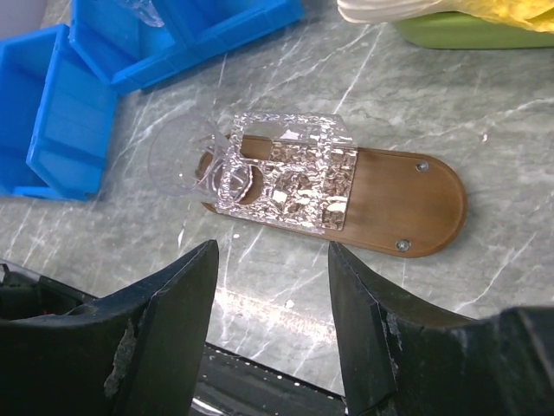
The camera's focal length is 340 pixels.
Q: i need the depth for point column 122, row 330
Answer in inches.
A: approx. 2.5 in
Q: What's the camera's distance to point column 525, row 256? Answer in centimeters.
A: approx. 30.1 cm
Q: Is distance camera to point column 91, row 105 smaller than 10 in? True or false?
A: false
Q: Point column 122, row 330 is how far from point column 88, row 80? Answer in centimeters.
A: approx. 55.9 cm
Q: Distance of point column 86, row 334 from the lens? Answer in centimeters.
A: approx. 5.2 cm
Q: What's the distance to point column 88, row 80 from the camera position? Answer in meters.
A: approx. 0.509 m
